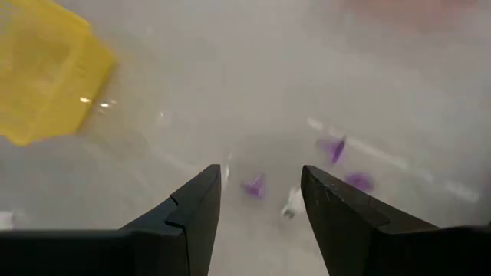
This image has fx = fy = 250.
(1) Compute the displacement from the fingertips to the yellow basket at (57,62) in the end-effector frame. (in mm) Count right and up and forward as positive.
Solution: [-208, 37, 174]
